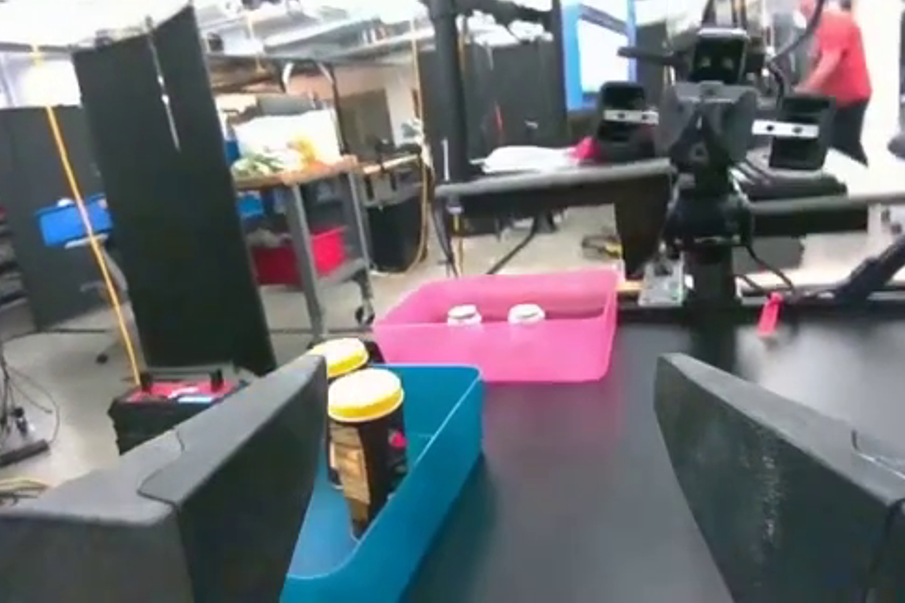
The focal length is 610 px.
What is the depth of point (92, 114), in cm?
308.2
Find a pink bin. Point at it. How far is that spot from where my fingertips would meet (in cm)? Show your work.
Where the fingertips would meet: pixel (494, 378), depth ≈ 11.0 cm
Pink bin: pixel (551, 351), depth ≈ 60.4 cm
Forward = object depth - fingertip depth = 60.4 - 11.0 = 49.4 cm
Right of the fingertips ≈ 10.2 cm
Down from the fingertips ≈ 6.0 cm
Distance = √(forward² + right² + down²) = √(49.4² + 10.2² + 6.0²) = 50.8 cm
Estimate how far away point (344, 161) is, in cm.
336.9
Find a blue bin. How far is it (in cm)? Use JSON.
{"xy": [348, 568], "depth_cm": 30.3}
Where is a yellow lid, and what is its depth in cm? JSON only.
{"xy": [368, 391], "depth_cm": 39.8}
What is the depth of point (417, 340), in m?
0.65
